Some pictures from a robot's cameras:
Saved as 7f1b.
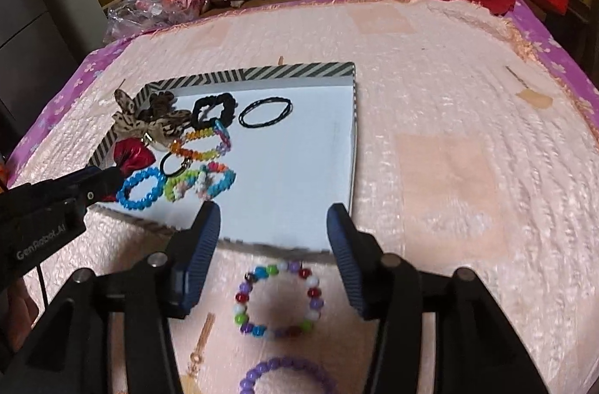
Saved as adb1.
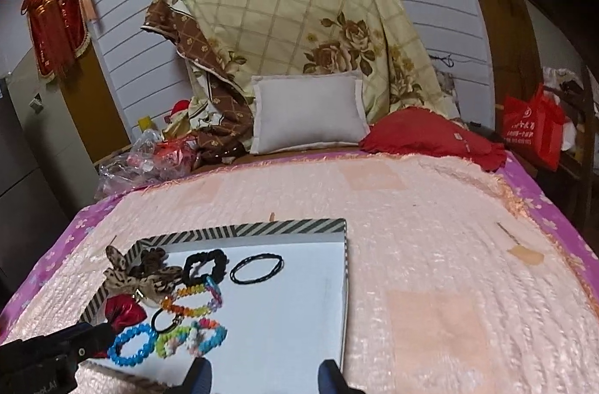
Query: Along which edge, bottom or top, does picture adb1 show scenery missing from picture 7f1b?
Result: top
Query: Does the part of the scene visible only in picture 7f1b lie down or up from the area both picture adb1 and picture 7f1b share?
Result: down
